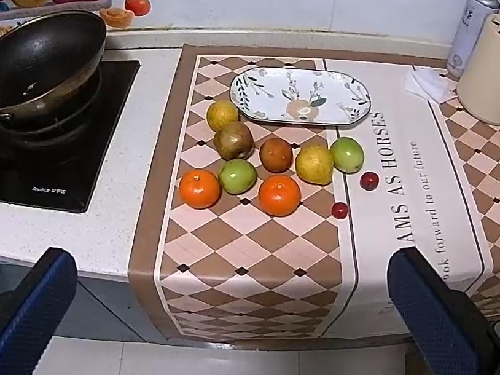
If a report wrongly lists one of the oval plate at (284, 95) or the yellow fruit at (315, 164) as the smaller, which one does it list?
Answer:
the oval plate
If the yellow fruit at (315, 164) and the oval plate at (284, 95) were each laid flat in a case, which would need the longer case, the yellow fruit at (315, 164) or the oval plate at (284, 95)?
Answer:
the oval plate
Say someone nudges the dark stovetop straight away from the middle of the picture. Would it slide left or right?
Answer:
left
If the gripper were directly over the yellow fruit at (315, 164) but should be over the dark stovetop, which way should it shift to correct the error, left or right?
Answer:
left
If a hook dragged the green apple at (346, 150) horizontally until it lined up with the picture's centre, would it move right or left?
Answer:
left
